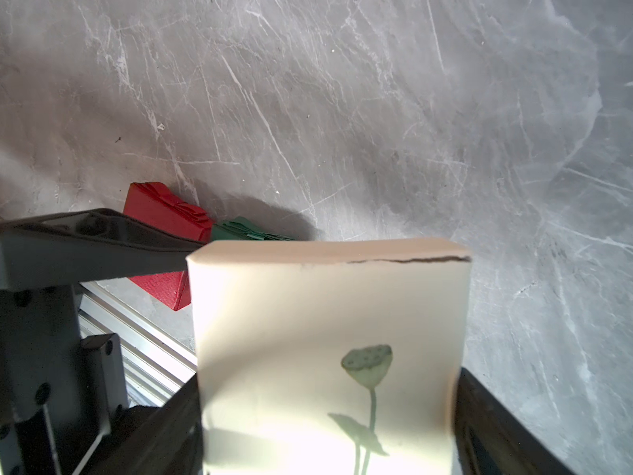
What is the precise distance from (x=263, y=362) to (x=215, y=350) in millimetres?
15

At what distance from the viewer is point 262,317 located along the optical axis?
0.08 metres

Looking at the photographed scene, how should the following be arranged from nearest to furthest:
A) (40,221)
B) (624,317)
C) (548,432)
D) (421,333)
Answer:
1. (421,333)
2. (40,221)
3. (624,317)
4. (548,432)

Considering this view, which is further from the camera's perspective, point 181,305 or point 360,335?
point 181,305

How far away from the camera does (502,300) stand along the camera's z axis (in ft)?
0.72

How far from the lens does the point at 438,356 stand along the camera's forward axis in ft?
0.27

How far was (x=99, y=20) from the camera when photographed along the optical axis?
0.894 ft

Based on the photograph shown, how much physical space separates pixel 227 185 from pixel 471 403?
0.821 feet

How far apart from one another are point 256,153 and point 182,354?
234mm

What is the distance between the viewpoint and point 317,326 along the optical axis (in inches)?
3.24

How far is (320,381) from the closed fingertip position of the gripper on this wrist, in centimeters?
1.3

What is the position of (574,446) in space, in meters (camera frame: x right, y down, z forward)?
(0.226, 0.170, 0.223)

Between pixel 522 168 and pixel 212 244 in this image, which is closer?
pixel 212 244

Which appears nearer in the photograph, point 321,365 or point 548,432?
point 321,365

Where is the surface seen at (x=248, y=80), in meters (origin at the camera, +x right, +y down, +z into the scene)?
(-0.061, -0.134, 0.243)

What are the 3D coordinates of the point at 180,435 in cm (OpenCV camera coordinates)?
(-3.8, 5.2, 7.9)

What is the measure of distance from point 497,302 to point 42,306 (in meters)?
0.29

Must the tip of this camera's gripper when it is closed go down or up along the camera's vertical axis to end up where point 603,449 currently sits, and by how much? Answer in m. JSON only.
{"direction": "down", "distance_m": 0.121}

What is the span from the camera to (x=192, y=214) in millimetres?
248

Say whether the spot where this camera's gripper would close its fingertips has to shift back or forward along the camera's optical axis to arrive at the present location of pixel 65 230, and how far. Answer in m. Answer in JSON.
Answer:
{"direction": "forward", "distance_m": 0.021}

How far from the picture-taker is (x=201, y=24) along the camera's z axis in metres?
0.25

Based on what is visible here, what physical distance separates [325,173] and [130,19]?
0.24m

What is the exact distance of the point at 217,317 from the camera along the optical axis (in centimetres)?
8.2

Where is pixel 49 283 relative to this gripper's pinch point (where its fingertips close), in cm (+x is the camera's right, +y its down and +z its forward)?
(-10.7, -3.2, 1.1)

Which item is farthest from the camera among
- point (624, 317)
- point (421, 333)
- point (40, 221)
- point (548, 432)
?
point (548, 432)

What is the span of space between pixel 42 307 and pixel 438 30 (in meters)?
0.29

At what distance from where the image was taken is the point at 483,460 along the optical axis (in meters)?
0.08
